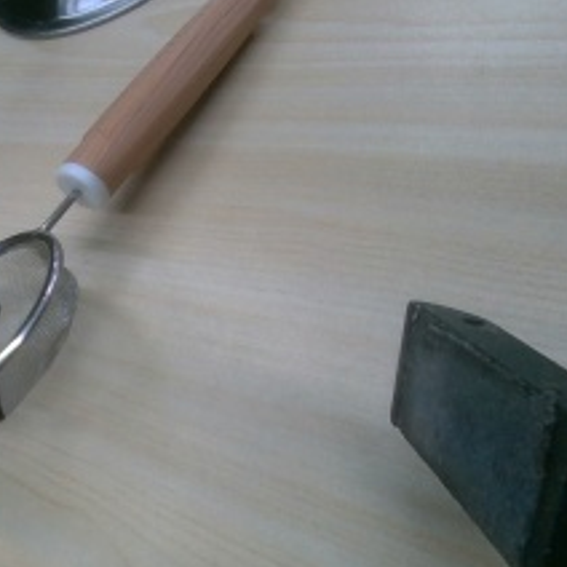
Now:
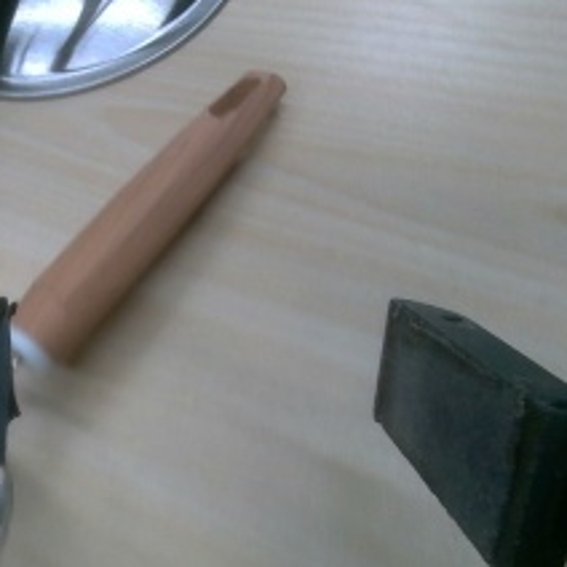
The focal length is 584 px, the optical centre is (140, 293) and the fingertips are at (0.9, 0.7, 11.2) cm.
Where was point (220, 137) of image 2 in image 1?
out of view
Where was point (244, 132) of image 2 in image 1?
out of view
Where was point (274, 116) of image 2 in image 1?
out of view
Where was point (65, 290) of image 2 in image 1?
[113, 128]
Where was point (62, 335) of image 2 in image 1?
[114, 165]
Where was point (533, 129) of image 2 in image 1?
out of view
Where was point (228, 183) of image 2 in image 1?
[256, 43]
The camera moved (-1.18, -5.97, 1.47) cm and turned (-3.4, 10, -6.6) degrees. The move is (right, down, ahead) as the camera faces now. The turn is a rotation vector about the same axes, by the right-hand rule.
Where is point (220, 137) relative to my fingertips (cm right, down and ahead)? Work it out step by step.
Match in image 1: out of view, so can't triangulate
Estimated depth: about 17.4 cm
Right of the camera = (x - centre x) * depth / focal length = (220 - 140) * 17.4 / 584 = 2.4 cm
Down from the camera = (y - centre y) * depth / focal length = (137 - 293) * 17.4 / 584 = -4.6 cm
From the fingertips = (right, down, depth) - fingertips = (2.4, -4.6, 17.4) - (0.9, 0.7, 11.2) = (1.5, -5.3, 6.2) cm
Between the fingers? no
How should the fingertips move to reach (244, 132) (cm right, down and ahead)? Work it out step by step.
Match in image 1: out of view, so can't triangulate
Estimated depth: about 17.9 cm
Right of the camera = (x - centre x) * depth / focal length = (244 - 140) * 17.9 / 584 = 3.2 cm
Down from the camera = (y - centre y) * depth / focal length = (132 - 293) * 17.9 / 584 = -4.9 cm
From the fingertips = (right, down, depth) - fingertips = (3.2, -4.9, 17.9) - (0.9, 0.7, 11.2) = (2.3, -5.6, 6.7) cm
Between the fingers? no
